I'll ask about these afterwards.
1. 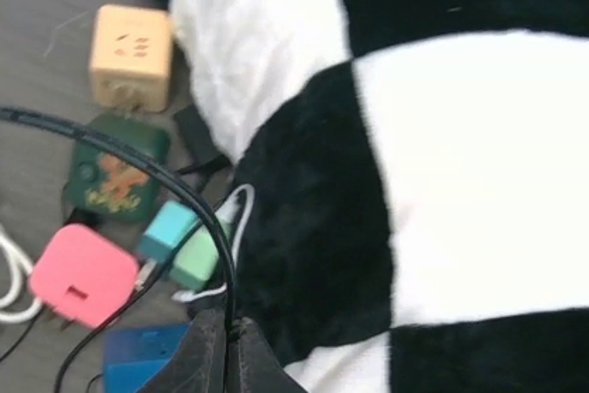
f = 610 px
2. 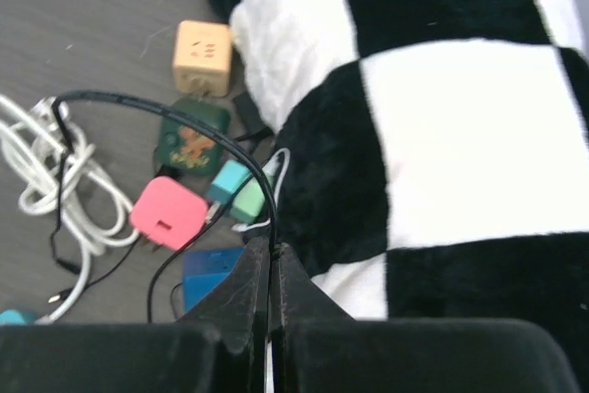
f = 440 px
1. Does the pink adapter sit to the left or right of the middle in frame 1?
left
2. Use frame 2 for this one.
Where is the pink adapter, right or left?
left
